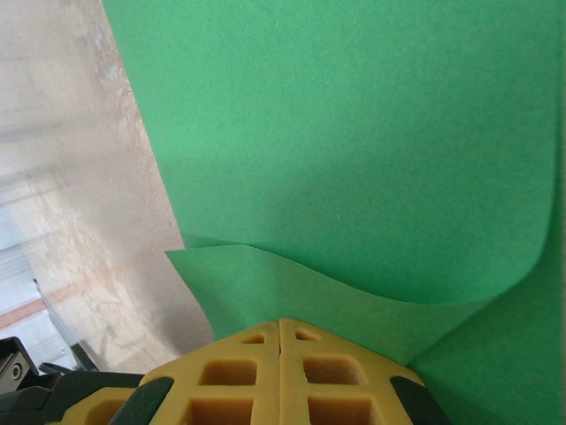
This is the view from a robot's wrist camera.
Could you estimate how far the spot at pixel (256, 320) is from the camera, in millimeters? ~102 mm
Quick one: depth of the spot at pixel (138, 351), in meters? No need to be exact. ~0.23 m
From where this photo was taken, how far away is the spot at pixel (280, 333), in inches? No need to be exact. ~3 in
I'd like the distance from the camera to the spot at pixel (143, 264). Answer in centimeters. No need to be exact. ~16 cm
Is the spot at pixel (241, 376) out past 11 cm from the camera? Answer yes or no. No
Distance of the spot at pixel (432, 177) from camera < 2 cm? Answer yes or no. No
